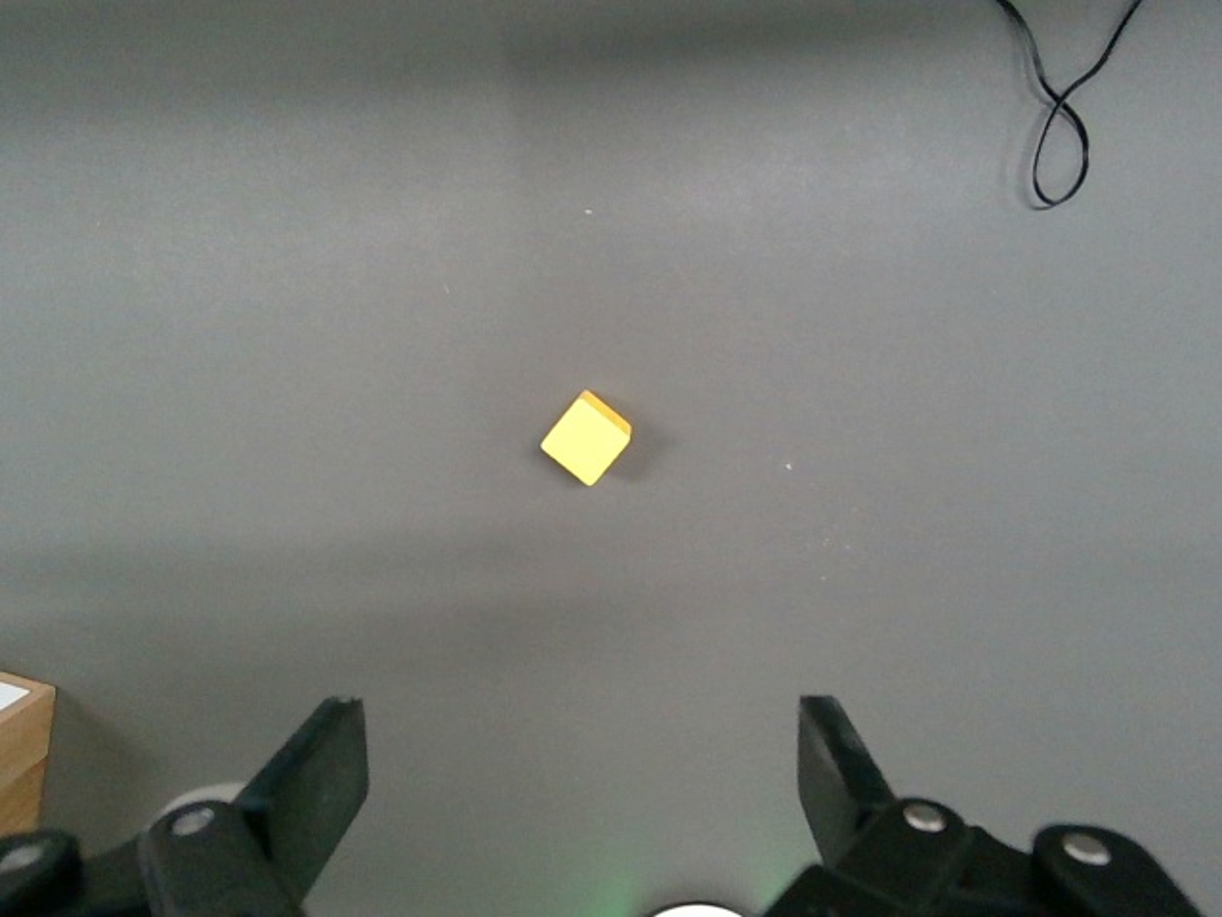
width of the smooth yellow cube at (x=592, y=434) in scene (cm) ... 5
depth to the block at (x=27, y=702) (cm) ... 67
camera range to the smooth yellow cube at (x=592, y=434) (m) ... 0.56
